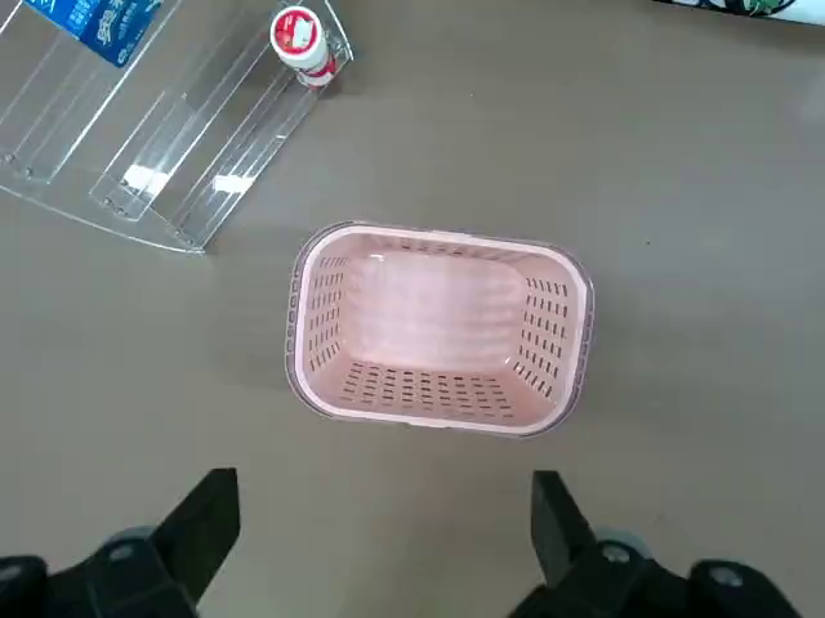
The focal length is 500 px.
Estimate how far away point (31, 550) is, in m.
0.699
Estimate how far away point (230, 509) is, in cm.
13.7
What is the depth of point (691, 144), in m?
0.649
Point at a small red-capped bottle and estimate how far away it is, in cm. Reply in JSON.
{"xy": [299, 37], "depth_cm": 51.0}
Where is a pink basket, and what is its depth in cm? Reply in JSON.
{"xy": [438, 328], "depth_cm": 66.7}
